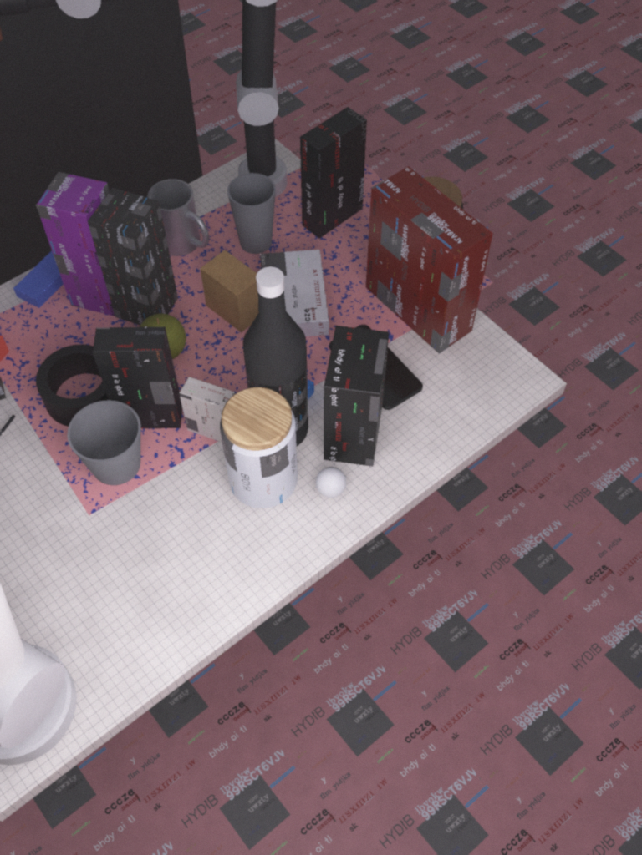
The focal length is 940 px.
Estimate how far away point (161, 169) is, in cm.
186.0
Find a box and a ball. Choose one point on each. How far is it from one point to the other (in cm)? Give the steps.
Box: pixel (140, 373), depth ≈ 116.2 cm
Ball: pixel (331, 482), depth ≈ 118.2 cm
Difference across the image ≈ 27.4 cm
Depth difference = 118.2 − 116.2 = 2.0 cm
Total distance = √(difference across the image² + depth difference²) = √(27.4² + 2.0²) = 27.5 cm
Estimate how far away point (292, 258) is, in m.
1.39
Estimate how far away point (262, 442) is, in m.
1.08
